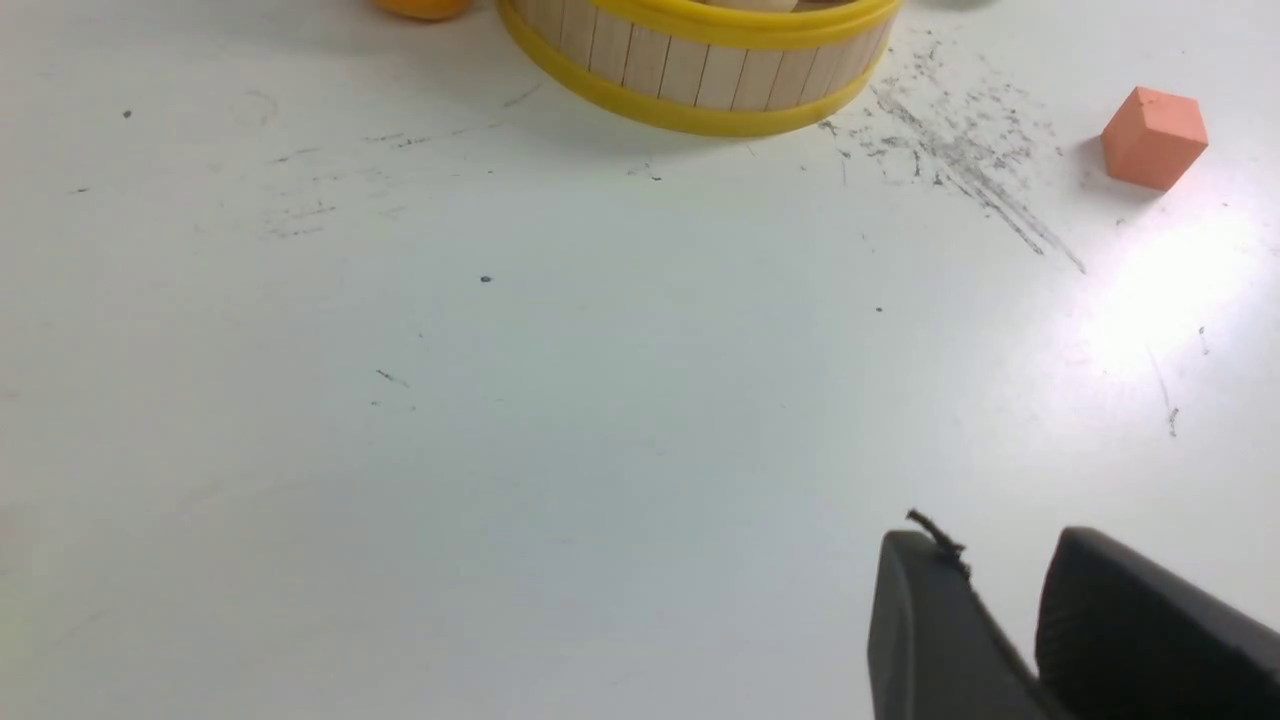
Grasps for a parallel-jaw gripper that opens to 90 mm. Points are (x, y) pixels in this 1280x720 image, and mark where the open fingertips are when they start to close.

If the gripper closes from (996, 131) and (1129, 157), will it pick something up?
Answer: No

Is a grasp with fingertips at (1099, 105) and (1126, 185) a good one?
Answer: Yes

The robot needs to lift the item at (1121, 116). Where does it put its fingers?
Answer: [[1087, 141], [1198, 166]]

